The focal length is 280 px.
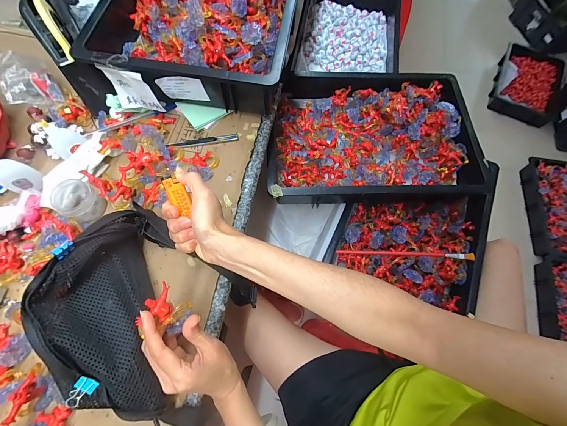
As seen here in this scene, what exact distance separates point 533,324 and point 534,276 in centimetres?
20.1

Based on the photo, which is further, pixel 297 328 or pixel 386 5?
pixel 386 5

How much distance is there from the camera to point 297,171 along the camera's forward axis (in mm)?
599

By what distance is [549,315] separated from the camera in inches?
41.54

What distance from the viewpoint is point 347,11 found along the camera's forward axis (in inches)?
38.34

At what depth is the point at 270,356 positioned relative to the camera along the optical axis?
1.823 feet

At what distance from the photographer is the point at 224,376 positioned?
33.4 centimetres

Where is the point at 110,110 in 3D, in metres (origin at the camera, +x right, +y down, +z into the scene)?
(-0.299, -0.176, 0.489)

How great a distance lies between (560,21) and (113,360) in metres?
2.814

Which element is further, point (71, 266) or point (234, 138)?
point (234, 138)

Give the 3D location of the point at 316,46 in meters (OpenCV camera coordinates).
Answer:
(0.111, -0.544, 0.908)

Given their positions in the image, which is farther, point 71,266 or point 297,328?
point 297,328

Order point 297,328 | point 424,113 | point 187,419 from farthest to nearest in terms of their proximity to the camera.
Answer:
point 424,113 → point 297,328 → point 187,419

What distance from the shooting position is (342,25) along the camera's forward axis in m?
0.937

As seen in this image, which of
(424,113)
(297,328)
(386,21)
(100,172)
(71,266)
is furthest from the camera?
(386,21)

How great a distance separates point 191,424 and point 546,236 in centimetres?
148.3

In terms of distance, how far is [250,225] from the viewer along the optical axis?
0.663 m

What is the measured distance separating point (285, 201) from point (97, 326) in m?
0.383

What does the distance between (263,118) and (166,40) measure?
209 millimetres

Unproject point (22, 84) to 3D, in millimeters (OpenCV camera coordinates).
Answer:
(-452, -224, 494)

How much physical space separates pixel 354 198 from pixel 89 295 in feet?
1.691

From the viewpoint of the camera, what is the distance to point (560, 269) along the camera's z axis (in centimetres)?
111.3

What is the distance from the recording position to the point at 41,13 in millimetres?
433
